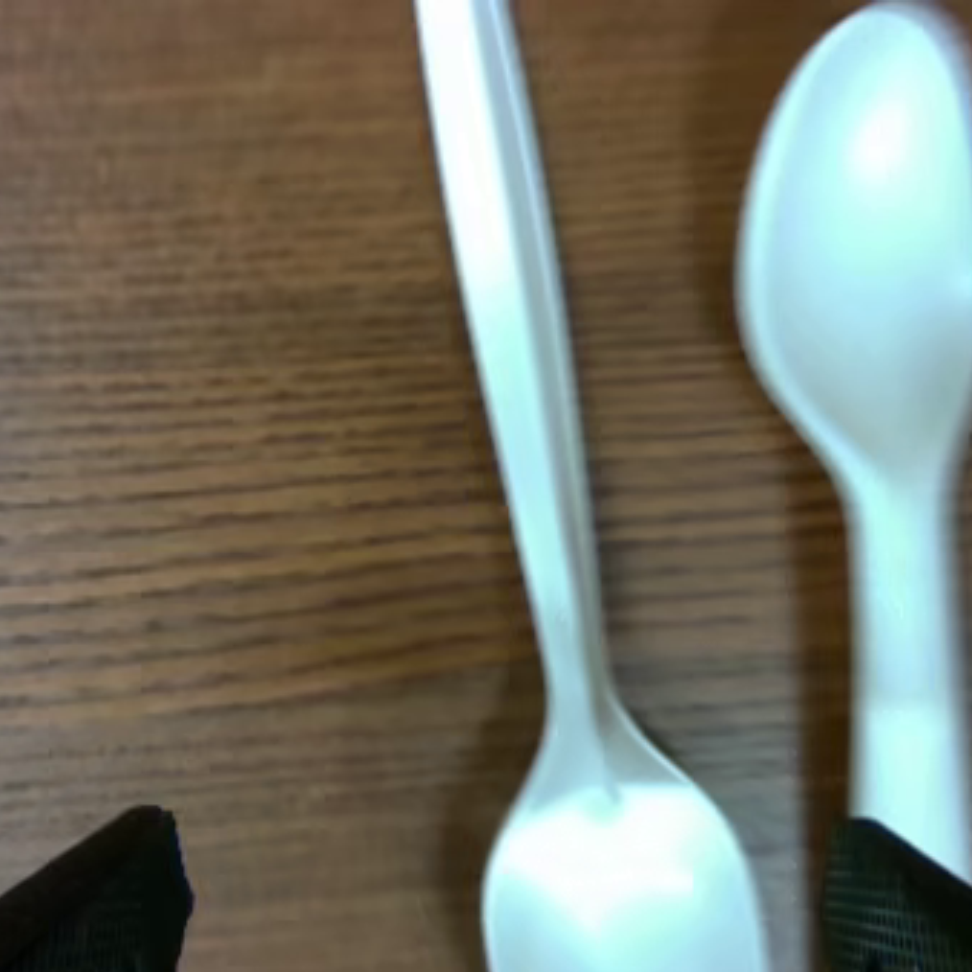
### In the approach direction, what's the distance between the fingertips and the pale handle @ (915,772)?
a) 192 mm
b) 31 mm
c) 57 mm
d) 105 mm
b

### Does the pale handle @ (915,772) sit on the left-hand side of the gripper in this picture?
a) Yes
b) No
b

